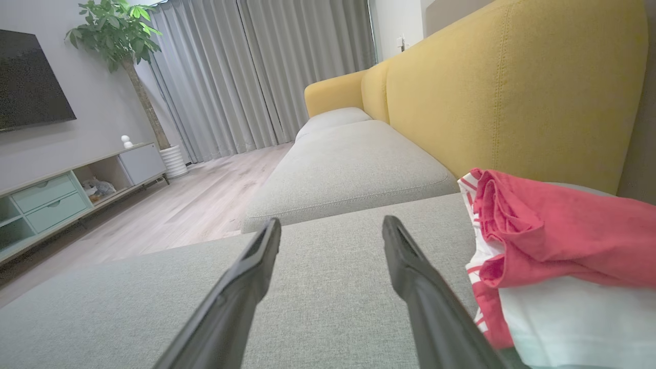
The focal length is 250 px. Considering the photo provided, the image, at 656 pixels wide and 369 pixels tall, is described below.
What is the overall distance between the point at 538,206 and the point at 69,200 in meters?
2.59

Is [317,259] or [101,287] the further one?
[101,287]

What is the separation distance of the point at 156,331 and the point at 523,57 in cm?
67.2

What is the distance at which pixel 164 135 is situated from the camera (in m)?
3.03

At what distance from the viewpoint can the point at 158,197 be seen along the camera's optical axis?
241.5cm

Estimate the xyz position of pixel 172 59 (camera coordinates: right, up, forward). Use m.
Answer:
(-2.060, 1.931, 3.262)

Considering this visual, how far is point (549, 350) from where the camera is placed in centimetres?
14.3

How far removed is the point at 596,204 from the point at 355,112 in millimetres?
2026

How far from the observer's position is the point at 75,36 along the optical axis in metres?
2.24

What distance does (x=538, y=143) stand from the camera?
474mm

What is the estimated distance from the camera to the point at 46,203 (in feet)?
5.30

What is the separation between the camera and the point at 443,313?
0.209ft

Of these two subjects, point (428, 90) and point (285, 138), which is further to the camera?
point (285, 138)

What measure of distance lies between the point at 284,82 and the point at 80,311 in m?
3.52

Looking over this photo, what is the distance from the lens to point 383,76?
4.884 ft

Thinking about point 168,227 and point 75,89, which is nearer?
point 168,227

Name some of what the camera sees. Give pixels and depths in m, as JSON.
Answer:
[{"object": "low pale cabinet", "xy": [57, 197], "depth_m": 1.694}, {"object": "leafy potted plant", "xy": [115, 31], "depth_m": 2.396}, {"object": "mustard-yellow padded backrest", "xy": [512, 87], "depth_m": 0.446}]

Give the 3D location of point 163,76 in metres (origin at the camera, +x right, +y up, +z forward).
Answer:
(-2.235, 1.741, 3.345)
